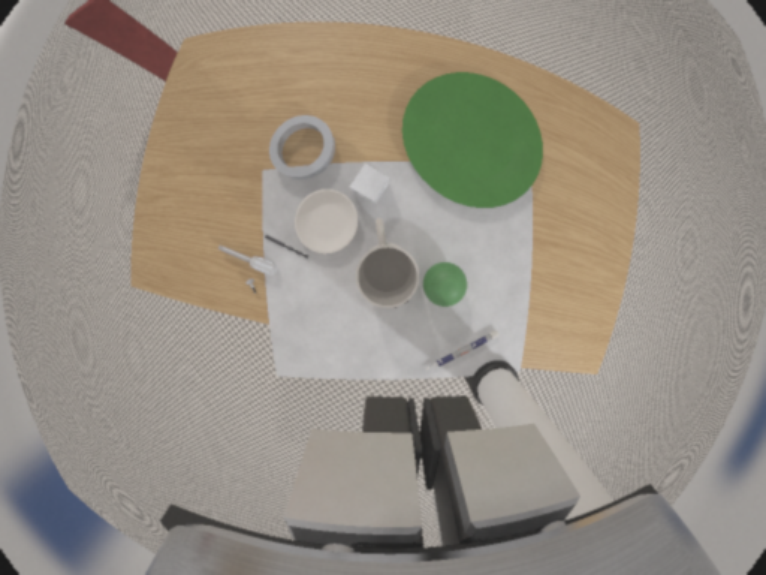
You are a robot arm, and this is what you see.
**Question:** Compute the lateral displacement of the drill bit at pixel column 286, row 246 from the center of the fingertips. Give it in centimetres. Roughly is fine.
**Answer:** Estimate: 17 centimetres left.

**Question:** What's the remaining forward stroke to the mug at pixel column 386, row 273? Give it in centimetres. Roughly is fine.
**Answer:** Around 37 centimetres to go.

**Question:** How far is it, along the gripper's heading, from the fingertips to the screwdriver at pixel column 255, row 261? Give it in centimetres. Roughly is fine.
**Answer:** Roughly 35 centimetres ahead of the tips.

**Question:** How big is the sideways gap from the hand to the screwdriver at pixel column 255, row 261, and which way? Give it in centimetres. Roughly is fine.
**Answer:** About 22 centimetres left, I think.

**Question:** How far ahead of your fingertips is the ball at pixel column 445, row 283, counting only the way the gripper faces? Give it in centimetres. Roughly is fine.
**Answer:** About 31 centimetres, forward only.

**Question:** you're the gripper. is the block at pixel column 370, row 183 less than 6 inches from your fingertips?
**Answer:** no

